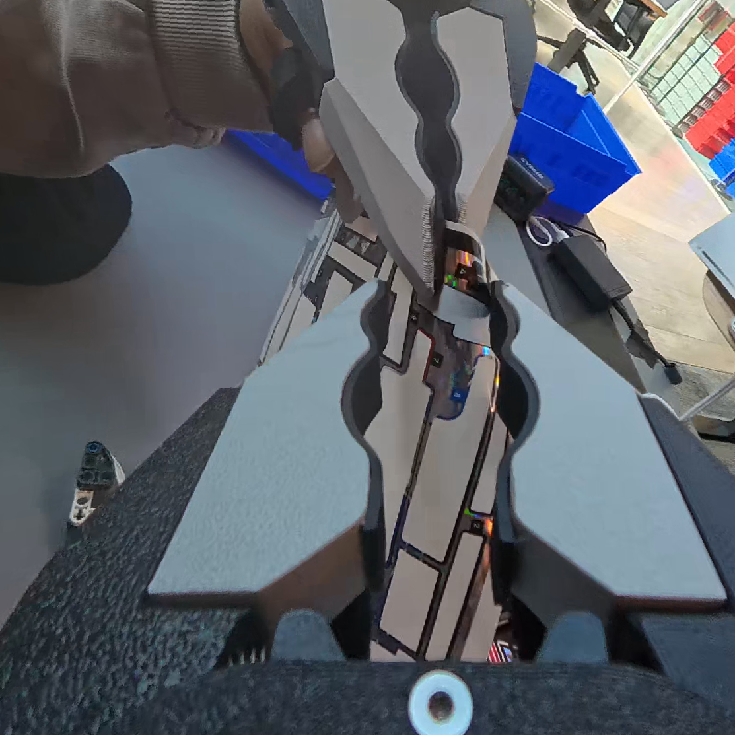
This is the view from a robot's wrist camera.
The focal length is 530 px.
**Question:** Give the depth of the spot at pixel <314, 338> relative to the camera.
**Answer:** 0.111 meters.

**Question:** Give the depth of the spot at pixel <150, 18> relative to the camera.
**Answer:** 0.239 meters.

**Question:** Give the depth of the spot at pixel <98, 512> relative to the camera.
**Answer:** 0.080 meters.

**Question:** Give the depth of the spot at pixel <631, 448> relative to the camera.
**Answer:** 0.078 meters.

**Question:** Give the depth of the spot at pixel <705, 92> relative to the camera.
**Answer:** 4.350 meters.

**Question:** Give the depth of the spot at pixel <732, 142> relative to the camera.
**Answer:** 4.231 meters.

